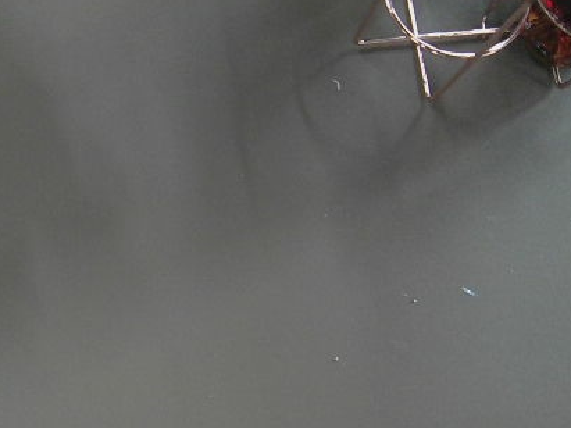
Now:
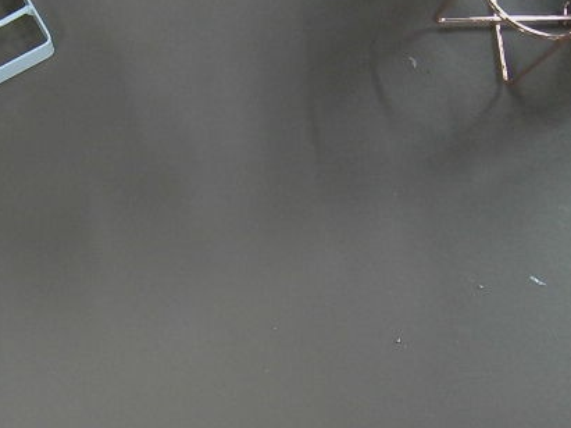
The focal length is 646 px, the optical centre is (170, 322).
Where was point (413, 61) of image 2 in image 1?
[337, 84]
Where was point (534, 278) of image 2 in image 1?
[466, 289]
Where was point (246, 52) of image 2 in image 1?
[173, 84]
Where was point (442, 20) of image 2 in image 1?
[362, 42]
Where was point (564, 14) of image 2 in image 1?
[481, 28]
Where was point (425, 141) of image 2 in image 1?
[353, 161]
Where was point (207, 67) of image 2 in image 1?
[136, 102]
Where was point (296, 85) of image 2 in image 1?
[224, 114]
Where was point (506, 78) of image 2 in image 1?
[428, 95]
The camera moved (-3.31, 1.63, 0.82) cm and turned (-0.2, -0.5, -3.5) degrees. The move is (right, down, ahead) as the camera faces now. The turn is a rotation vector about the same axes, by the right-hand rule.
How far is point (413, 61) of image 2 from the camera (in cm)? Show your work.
Same point in image 1: (337, 84)
Lens distortion: small
Corrected for the turn = (337, 84) rotated by (0.2, 0.5, 3.5) degrees = (358, 92)
Shift in x = 358 − 413 = -55 px
Pixels from centre = 358 − 170 = 188 px
Depth = (focal length × move right − pixels from centre × move ahead) ÷ shift = (646 × (-3.31) − 188 × 0.82) ÷ (-55) = (-2138.26 − 154.16) ÷ (-55) = -2292.42 ÷ (-55) = 41.7 cm
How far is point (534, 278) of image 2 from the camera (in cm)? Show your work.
Same point in image 1: (466, 289)
Lens distortion: small
Corrected for the turn = (466, 289) rotated by (0.2, 0.5, 3.5) degrees = (474, 305)
Shift in x = 474 − 534 = -60 px
Pixels from centre = 474 − 170 = 304 px
Depth = (focal length × move right − pixels from centre × move ahead) ÷ shift = (646 × (-3.31) − 304 × 0.82) ÷ (-60) = (-2138.26 − 249.28) ÷ (-60) = -2387.54 ÷ (-60) = 39.8 cm
